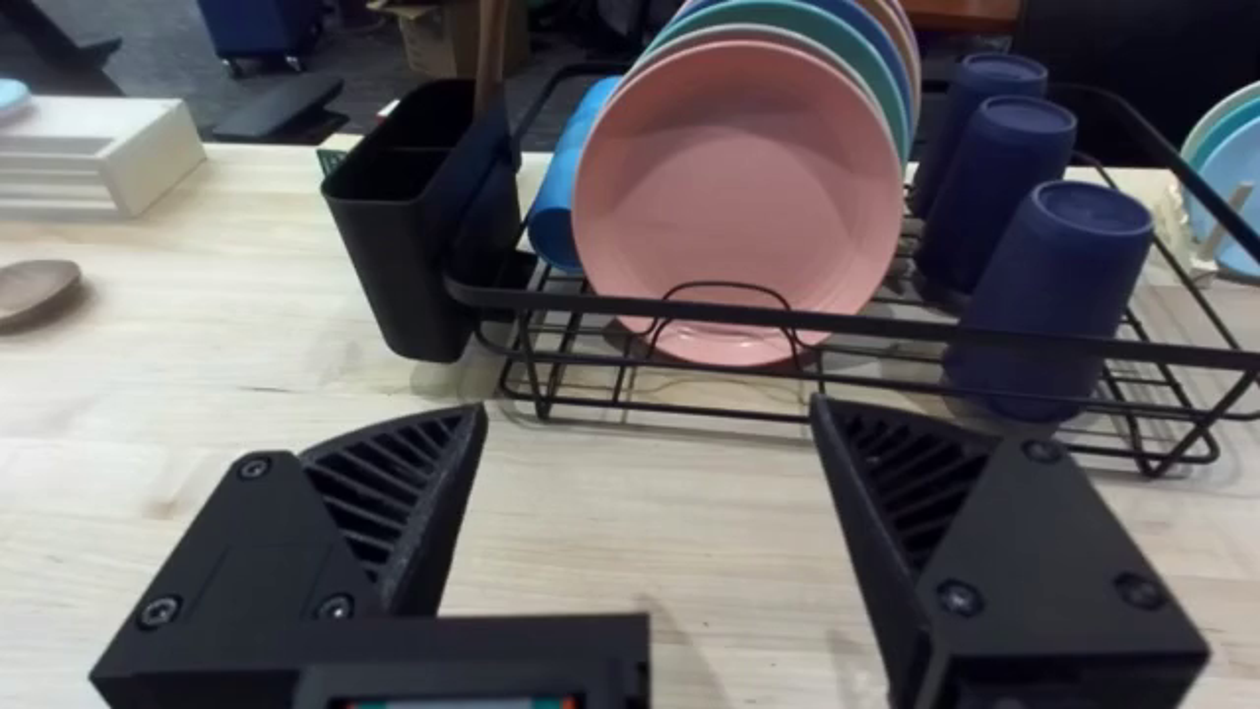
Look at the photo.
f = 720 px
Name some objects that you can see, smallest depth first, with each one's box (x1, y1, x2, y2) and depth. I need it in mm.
- dark blue cup: [945, 181, 1154, 423]; 313 mm
- black utensil holder: [321, 81, 520, 362]; 324 mm
- black wire dish rack: [443, 85, 1260, 479]; 344 mm
- pink plate: [573, 39, 902, 366]; 388 mm
- dark blue cup: [914, 97, 1077, 293]; 394 mm
- wooden spoon: [474, 0, 524, 114]; 400 mm
- light blue cup: [528, 75, 620, 274]; 442 mm
- dark blue cup: [910, 53, 1047, 217]; 451 mm
- wooden spoon: [0, 260, 81, 329]; 470 mm
- white wooden box: [0, 97, 205, 219]; 537 mm
- light blue plate: [0, 79, 32, 120]; 572 mm
- cardboard box: [368, 0, 530, 79]; 2973 mm

